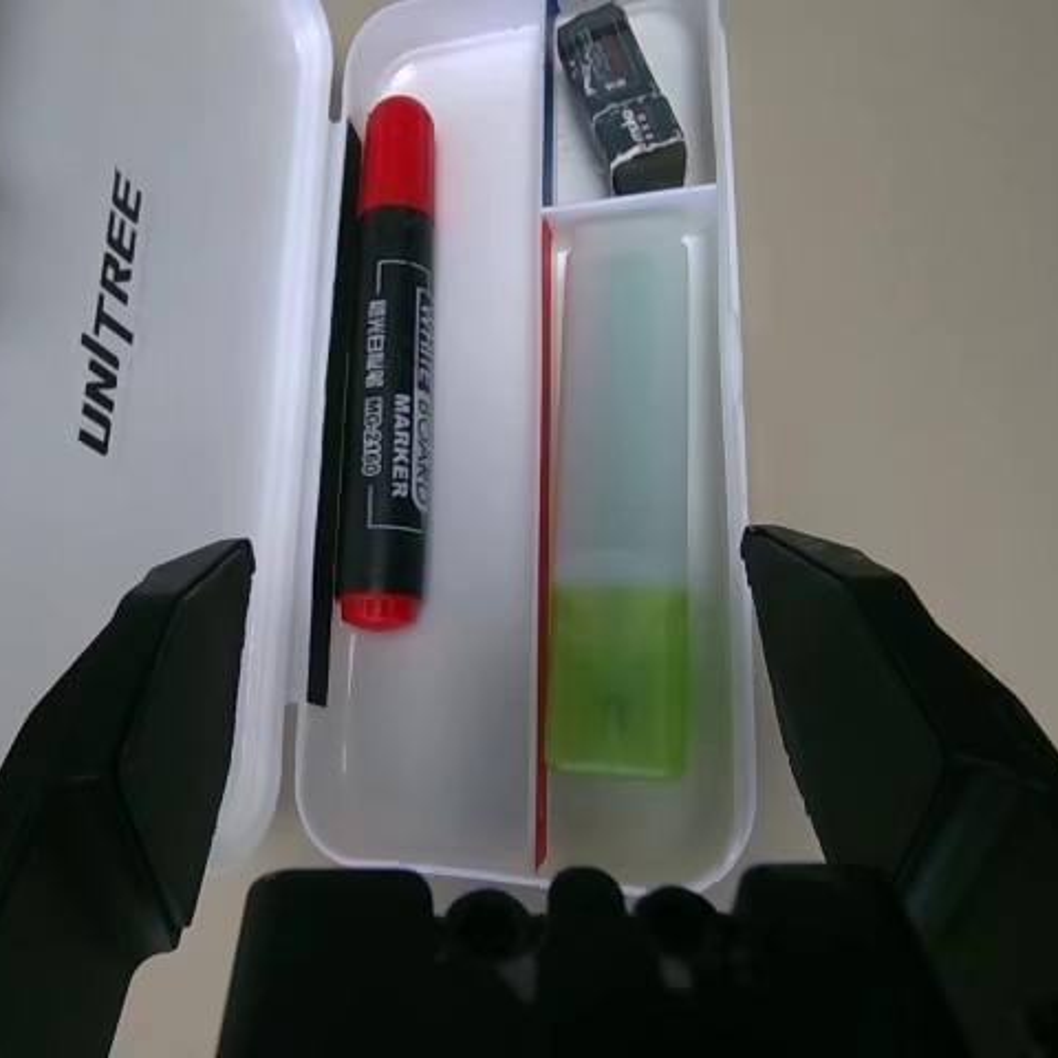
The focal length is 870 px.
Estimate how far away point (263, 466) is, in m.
0.184
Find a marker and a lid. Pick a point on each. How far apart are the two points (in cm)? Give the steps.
Marker: pixel (393, 347), depth ≈ 18.7 cm
Lid: pixel (69, 391), depth ≈ 15.0 cm
Offset in the image plane ≈ 5.6 cm
Depth offset = 18.7 - 15.0 = 3.7 cm
Distance = √(offset in the image plane² + depth offset²) = √(5.6² + 3.7²) = 6.7 cm
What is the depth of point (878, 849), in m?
0.083
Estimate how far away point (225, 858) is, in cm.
16.2
